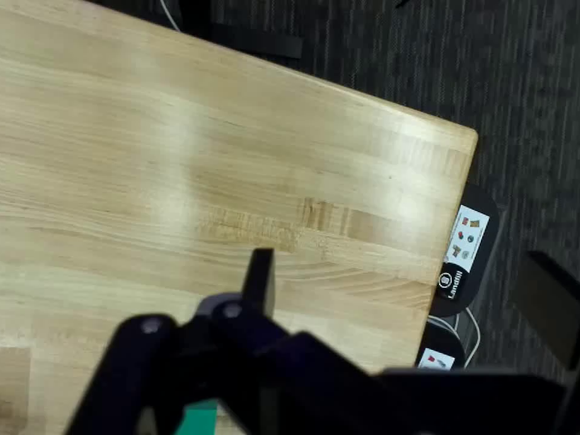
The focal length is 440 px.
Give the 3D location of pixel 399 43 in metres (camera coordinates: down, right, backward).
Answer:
(-0.519, 0.328, -1.307)

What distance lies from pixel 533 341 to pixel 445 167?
143.1 centimetres

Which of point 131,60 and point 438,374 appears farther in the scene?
point 131,60

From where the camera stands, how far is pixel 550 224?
58.09 inches

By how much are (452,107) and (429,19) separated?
10.58 inches

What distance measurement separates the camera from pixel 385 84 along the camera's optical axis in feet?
4.328

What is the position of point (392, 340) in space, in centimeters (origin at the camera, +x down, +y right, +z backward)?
(11.9, 10.0, -42.5)

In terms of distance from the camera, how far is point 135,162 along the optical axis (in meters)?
0.369

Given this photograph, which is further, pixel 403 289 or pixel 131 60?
pixel 403 289

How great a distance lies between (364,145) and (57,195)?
258 millimetres

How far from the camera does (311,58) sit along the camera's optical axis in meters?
1.276

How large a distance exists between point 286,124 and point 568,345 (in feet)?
0.978

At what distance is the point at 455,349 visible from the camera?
3.241 ft

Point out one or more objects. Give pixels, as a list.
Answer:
- green block [199,421]

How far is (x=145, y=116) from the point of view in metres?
0.366

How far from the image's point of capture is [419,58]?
4.342ft

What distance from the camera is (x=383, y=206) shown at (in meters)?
0.408

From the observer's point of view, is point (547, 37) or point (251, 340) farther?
point (547, 37)
